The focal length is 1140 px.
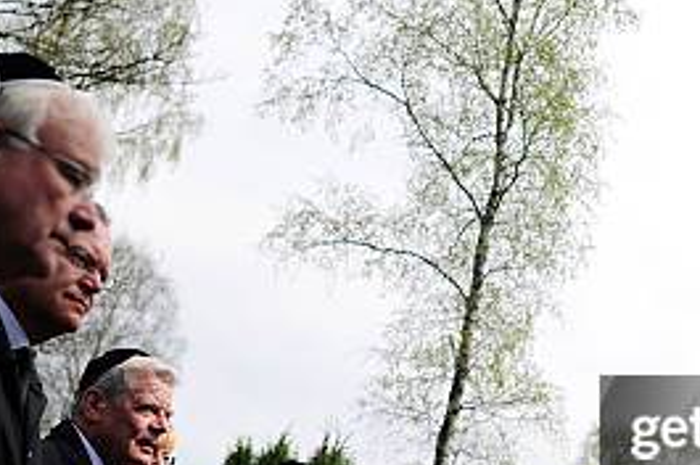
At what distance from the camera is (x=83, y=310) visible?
7.73ft

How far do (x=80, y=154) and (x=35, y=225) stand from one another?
0.43ft

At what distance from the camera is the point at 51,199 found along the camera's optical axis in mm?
1721

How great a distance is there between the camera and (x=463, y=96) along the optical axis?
56.4ft

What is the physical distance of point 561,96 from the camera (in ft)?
56.0

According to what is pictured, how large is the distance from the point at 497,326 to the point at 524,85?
3687 millimetres

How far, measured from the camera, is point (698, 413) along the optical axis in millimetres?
27437

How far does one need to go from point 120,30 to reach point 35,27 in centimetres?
147

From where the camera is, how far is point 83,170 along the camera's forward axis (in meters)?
1.75

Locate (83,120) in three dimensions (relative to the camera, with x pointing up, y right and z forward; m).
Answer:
(0.17, -0.40, 1.76)

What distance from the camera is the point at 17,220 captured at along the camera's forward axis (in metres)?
1.69

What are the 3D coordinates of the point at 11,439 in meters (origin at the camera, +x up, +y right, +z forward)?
(-0.29, -0.47, 1.64)

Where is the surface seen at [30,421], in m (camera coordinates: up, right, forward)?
(-0.36, -0.60, 2.19)

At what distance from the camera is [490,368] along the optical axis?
1632 centimetres

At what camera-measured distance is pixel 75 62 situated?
42.9 ft
